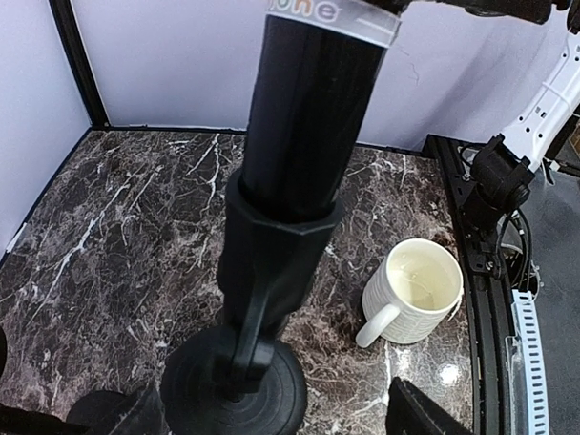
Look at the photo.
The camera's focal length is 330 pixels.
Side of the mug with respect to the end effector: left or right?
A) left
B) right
B) right
